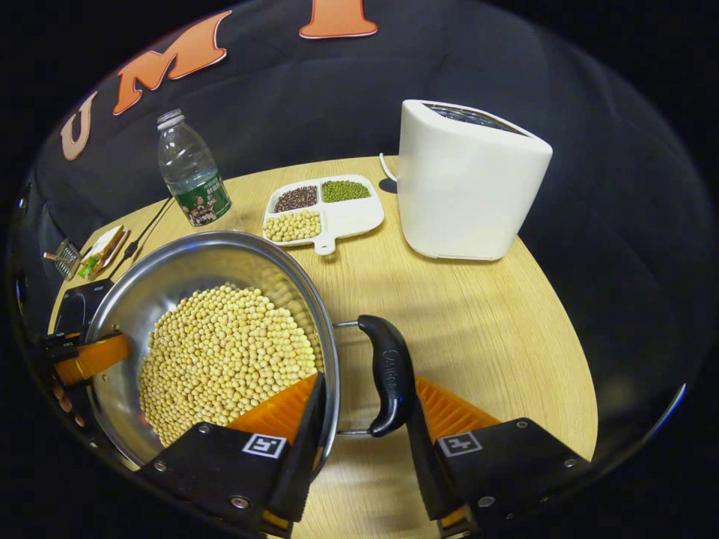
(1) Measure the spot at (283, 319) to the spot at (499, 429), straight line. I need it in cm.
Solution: 18.5
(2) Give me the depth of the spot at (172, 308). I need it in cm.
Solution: 21.2
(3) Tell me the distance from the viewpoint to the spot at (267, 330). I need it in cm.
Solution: 19.9
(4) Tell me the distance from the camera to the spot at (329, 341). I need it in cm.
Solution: 12.4
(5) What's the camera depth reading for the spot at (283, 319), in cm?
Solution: 20.2
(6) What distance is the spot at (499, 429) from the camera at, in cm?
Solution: 6.1
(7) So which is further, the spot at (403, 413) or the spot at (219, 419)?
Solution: spot at (219, 419)
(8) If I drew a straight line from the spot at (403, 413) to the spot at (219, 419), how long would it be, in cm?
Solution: 15.3
